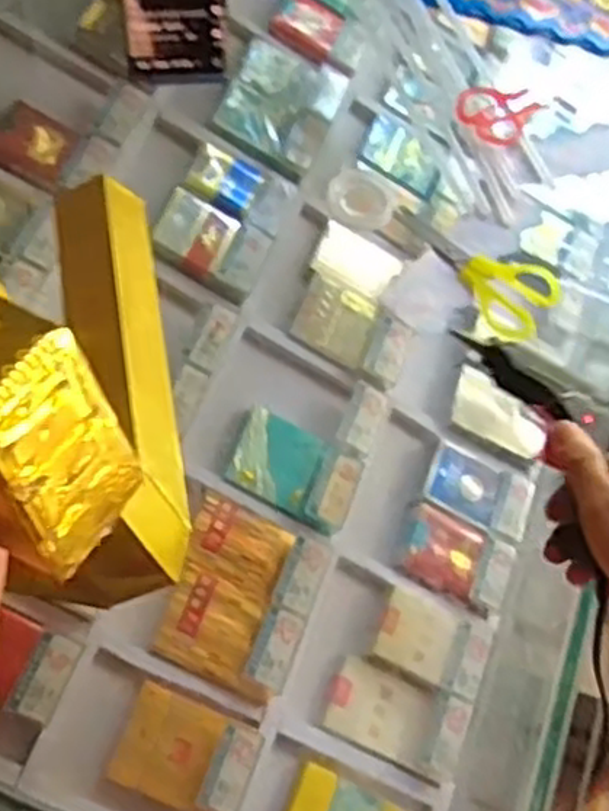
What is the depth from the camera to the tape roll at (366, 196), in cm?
69.6
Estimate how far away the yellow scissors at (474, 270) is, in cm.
65.9
